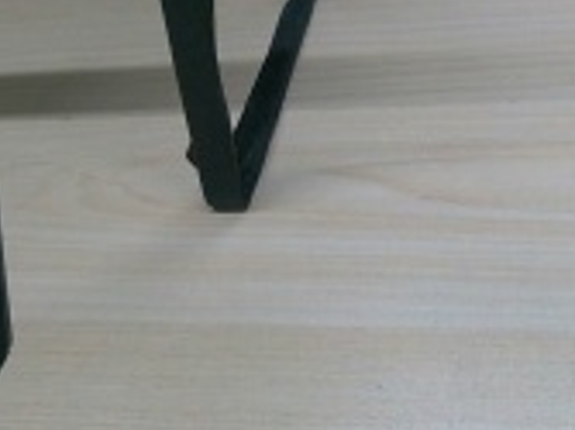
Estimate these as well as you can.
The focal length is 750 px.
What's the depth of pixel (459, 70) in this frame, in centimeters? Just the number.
28.9
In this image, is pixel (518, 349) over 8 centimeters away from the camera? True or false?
true
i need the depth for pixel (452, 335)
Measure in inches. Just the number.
7.1
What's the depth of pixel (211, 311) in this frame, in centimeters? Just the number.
19.6
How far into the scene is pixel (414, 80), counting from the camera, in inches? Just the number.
11.3
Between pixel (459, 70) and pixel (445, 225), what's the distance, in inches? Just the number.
3.9
